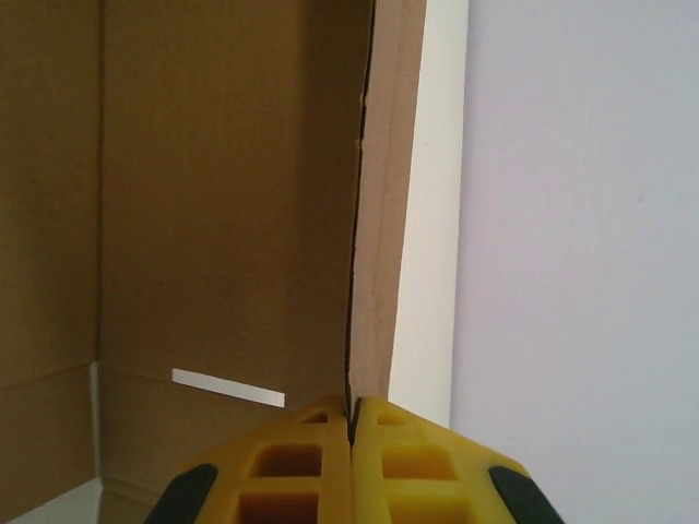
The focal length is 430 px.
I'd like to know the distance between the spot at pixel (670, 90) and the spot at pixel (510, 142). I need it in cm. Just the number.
13.8
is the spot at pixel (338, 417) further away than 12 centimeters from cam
No.
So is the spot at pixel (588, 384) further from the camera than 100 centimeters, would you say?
No.
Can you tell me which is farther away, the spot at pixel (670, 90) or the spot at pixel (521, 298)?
spot at pixel (521, 298)
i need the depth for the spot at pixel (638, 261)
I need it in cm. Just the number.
41.3
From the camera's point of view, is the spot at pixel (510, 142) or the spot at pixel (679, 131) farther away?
spot at pixel (510, 142)
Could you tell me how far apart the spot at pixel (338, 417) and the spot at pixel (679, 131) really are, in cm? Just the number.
43.8
